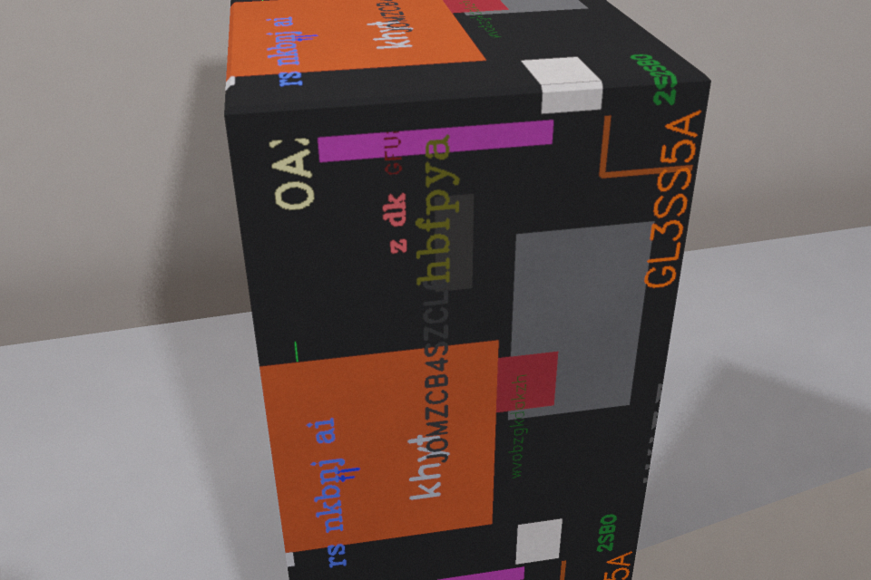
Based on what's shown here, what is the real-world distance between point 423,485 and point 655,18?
14.30 inches

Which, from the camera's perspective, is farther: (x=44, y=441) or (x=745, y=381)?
(x=745, y=381)

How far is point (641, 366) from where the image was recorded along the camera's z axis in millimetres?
153

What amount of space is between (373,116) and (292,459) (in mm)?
62

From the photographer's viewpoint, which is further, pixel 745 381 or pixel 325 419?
pixel 745 381

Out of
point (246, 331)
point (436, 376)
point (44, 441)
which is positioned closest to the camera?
point (436, 376)

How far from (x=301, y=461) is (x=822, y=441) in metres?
0.274

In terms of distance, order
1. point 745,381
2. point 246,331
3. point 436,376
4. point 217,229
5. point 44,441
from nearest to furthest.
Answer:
point 436,376
point 44,441
point 745,381
point 246,331
point 217,229

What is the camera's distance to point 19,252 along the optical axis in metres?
0.439

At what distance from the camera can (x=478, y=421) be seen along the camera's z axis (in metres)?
0.153

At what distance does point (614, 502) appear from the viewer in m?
0.170

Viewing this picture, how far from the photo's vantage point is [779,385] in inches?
15.31

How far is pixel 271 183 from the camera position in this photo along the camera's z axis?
0.406 ft

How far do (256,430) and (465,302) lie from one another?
246mm

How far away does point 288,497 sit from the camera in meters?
0.155

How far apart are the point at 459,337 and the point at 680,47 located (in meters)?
0.373

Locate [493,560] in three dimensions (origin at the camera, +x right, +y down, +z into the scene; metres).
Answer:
(0.011, 0.052, 0.173)

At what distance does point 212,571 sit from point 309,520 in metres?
0.166

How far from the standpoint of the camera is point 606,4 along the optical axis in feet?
0.526

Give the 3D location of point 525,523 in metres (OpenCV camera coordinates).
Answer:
(0.017, 0.044, 0.169)

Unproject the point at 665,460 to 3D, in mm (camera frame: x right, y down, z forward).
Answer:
(90, 67, 350)

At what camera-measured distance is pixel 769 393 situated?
1.260 ft

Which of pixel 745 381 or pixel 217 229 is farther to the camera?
pixel 217 229
